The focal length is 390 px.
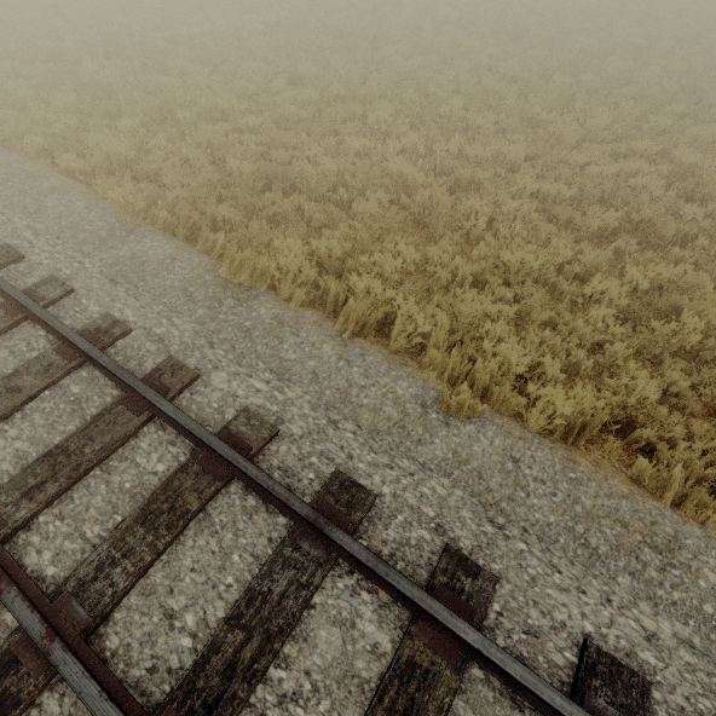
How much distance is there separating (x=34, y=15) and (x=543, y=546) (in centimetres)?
2058

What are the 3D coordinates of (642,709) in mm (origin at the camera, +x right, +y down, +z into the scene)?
(1823, 2250, 2479)

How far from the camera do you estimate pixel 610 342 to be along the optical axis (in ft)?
17.7

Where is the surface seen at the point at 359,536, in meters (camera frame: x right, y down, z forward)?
(0.01, 1.43, 3.10)

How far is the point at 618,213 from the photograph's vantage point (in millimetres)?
6700

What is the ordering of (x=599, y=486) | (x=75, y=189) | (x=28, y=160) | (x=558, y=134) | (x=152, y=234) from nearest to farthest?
(x=599, y=486)
(x=152, y=234)
(x=75, y=189)
(x=28, y=160)
(x=558, y=134)

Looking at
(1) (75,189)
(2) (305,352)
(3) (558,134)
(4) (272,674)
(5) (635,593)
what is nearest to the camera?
(4) (272,674)

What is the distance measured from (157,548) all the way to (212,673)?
0.93 metres

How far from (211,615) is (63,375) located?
109 inches

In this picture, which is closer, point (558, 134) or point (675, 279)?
point (675, 279)

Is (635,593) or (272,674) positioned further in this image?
(635,593)

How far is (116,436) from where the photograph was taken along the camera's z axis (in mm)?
3482

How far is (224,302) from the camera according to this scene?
4.89m

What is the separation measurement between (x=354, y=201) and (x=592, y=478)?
5.46 metres

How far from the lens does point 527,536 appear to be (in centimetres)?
327

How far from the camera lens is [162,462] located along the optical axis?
11.2ft

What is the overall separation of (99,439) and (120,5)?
738 inches

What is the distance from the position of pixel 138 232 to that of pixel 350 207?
3.67 meters

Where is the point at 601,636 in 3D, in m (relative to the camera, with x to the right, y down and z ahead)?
(1.73, 1.99, 2.76)

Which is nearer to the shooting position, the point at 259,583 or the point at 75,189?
the point at 259,583

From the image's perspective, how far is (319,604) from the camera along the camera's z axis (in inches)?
110

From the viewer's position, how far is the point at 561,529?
11.0 feet

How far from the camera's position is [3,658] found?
2494mm
